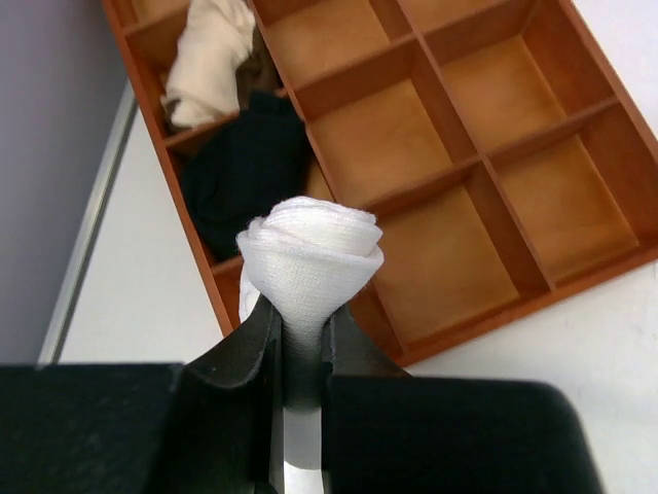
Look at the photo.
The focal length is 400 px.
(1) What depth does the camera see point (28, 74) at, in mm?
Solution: 264
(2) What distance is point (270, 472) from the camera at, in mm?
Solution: 72
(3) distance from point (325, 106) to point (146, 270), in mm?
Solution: 171
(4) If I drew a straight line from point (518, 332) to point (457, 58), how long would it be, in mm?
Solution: 191
